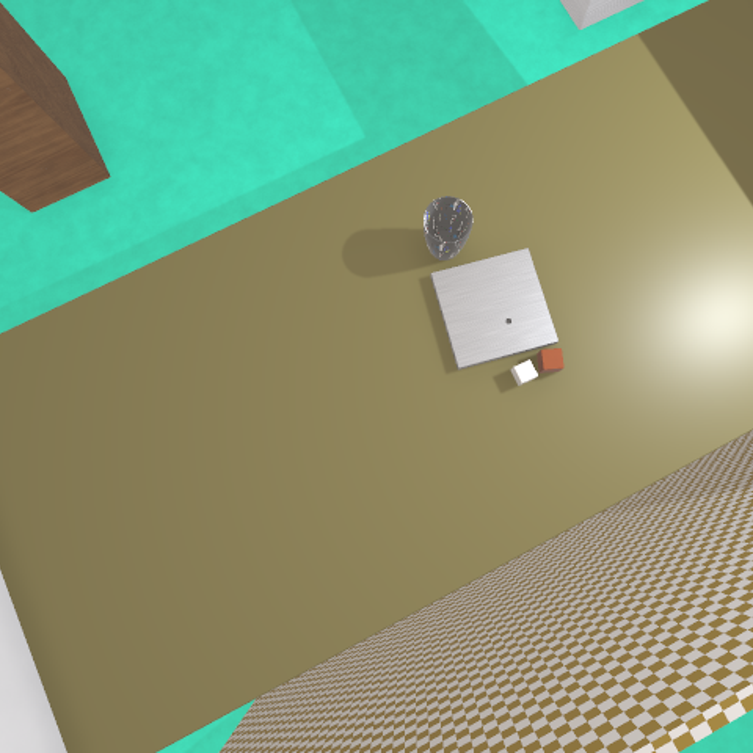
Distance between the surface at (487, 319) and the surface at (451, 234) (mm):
159
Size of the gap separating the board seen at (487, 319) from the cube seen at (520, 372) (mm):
17
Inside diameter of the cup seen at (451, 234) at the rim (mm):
72
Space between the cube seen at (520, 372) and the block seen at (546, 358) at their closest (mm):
10
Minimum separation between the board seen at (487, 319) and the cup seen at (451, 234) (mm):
16
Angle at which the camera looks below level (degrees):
79
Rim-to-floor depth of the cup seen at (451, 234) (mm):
92
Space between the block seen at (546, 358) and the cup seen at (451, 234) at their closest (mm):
200
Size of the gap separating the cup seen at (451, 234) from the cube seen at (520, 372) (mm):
200
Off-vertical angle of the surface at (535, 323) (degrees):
90
